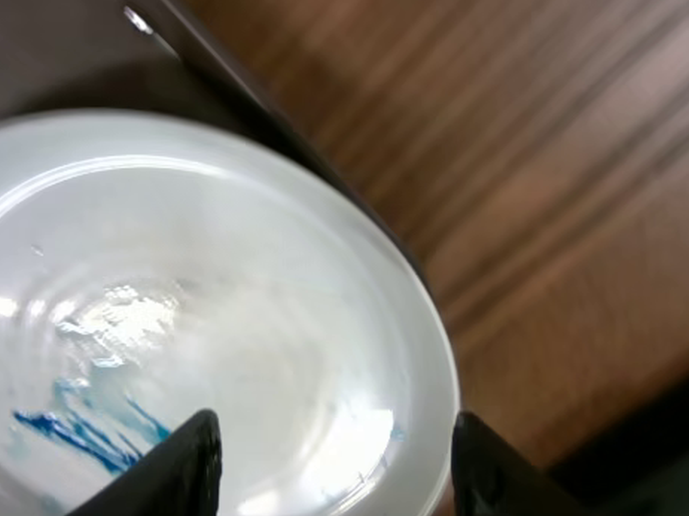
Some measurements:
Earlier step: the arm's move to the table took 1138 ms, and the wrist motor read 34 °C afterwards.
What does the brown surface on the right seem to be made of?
It seems to be made of wood, or something with a wood-grain finish.
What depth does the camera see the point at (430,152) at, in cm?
14.3
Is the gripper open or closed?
It is open.
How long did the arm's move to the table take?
The arm's move to the table took 1138 ms.
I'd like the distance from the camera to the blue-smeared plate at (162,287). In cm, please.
14.6
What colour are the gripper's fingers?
The gripper's fingers are black.
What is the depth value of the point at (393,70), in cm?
13.2
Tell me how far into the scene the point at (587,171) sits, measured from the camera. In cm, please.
14.8
